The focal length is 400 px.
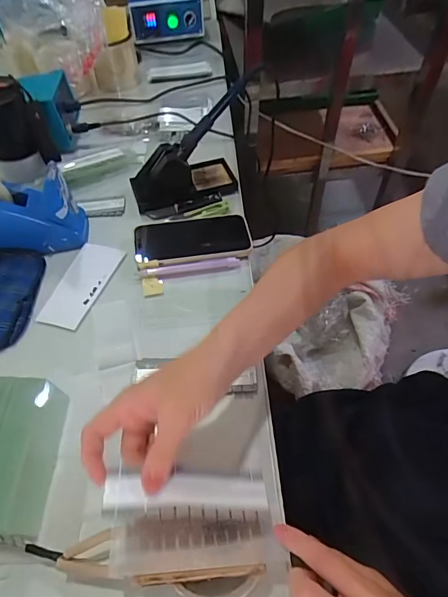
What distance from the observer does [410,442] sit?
1.582 feet

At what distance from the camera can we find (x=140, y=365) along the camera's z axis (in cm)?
45.4

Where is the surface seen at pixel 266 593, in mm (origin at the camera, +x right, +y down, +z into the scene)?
(35, 242, 310)

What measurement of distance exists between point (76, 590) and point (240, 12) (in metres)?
1.786

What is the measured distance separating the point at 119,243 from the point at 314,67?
97.3cm

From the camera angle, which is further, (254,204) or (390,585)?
(254,204)

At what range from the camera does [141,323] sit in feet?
1.598

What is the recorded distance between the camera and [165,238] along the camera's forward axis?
0.589 metres

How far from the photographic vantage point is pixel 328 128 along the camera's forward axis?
132.8 centimetres

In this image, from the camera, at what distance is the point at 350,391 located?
605mm

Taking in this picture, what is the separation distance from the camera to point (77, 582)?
1.037 ft

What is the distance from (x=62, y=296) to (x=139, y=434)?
27.1 centimetres

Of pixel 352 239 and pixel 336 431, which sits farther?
pixel 336 431

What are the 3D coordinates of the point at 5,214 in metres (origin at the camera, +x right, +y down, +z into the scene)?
(-0.291, -0.110, 0.537)

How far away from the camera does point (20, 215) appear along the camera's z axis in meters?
0.543

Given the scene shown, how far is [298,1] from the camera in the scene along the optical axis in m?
1.281

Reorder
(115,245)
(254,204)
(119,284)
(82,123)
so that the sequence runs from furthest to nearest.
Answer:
(254,204)
(82,123)
(115,245)
(119,284)

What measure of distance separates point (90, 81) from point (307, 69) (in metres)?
0.678

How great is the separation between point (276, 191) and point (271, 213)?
8.5 centimetres

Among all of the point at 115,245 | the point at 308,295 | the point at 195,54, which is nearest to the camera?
the point at 308,295

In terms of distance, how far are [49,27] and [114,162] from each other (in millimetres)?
304

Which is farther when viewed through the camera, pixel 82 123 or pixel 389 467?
pixel 82 123

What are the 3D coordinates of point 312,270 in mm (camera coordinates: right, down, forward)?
(89, -27, 415)
